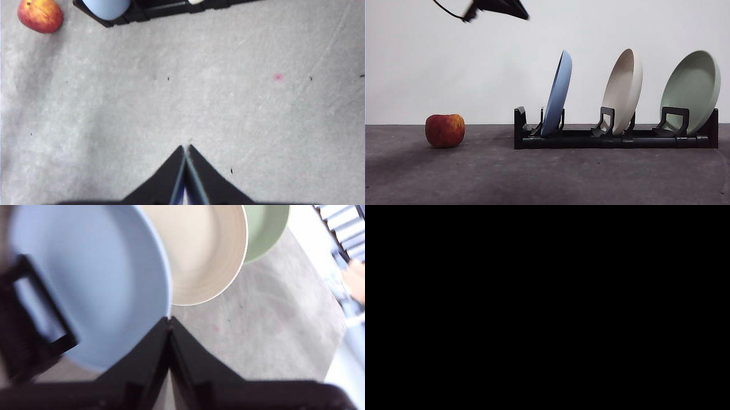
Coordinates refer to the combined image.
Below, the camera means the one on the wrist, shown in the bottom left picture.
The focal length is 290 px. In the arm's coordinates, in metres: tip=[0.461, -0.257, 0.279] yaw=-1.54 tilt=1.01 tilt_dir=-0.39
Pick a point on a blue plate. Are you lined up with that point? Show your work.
Blue plate: at (88, 261)
Going straight down, the gripper lands at: (40, 397)
Offset right in the picture ≈ 0.002 m
Offset up in the picture ≈ 0.120 m
Picture right, in the arm's axes = (cos(yaw), sin(yaw)) = (cos(-1.54), sin(-1.54)) = (0.031, -1.000)
Picture up, in the arm's axes = (-sin(yaw), cos(yaw)) = (1.000, 0.031)
Move = offset right × picture right + offset up × picture up = 0.002 × (0.031, -1.000) + 0.120 × (1.000, 0.031) = (0.120, 0.002) m
New position = tip + move = (0.461, -0.257) + (0.120, 0.002) = (0.581, -0.255) m
Length of the move = √(0.120² + 0.002²) = 0.120 m
Lined up (within 0.02 m)? 0.120 ≥ 0.02, so no
